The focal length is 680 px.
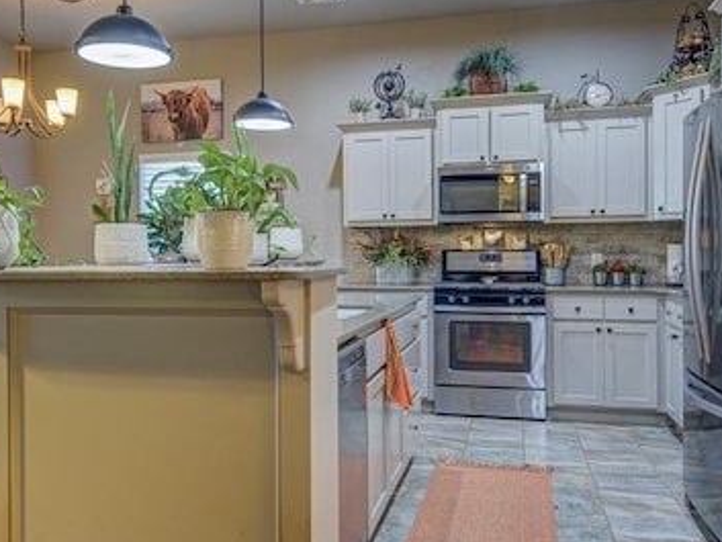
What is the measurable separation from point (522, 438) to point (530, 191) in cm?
182

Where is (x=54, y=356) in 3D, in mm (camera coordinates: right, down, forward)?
(-789, 221, 1705)

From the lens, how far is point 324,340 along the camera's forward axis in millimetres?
1664

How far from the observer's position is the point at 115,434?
168cm

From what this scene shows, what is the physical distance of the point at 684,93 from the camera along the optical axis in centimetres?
468

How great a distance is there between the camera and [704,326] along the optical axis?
2.79m

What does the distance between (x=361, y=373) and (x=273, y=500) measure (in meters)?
0.85

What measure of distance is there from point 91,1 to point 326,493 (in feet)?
15.5

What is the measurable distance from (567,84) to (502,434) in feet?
9.23

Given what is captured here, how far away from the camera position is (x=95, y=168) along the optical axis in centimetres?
636

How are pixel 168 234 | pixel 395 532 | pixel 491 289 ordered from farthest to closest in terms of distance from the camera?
pixel 491 289, pixel 395 532, pixel 168 234

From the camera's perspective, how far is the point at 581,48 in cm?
545

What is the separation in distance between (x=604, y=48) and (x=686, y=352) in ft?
10.3

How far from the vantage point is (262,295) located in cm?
144

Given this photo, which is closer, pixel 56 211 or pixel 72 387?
pixel 72 387

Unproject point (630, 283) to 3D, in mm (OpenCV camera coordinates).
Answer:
(2042, 93, 5262)

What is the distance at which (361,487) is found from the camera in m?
2.45

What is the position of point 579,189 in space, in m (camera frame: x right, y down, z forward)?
(1.64, -0.62, 5.18)

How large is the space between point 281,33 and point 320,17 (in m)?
0.52

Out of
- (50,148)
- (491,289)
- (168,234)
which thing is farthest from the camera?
(50,148)

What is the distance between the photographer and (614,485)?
3575mm

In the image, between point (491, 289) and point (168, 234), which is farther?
point (491, 289)

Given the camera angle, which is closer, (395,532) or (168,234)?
(168,234)
